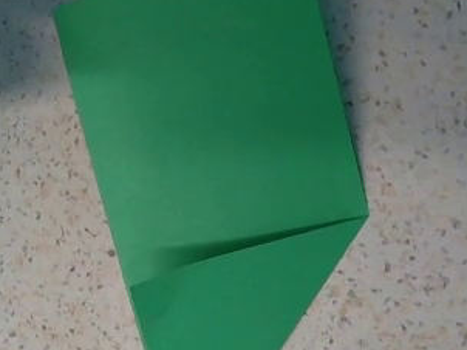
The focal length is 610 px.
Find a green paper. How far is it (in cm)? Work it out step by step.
Pixel: (206, 85)
Edges: (115, 241), (360, 174)
Apparent size = sqrt((360 - 115)^2 + (241 - 174)^2) = 254 px
True size: about 9.2 cm
Depth = focal length * true size / apparent size = 610 * 9.2 / 254 = 22.1 cm
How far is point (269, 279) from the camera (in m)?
0.218
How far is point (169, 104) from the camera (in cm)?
21.7
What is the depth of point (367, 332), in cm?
21.3
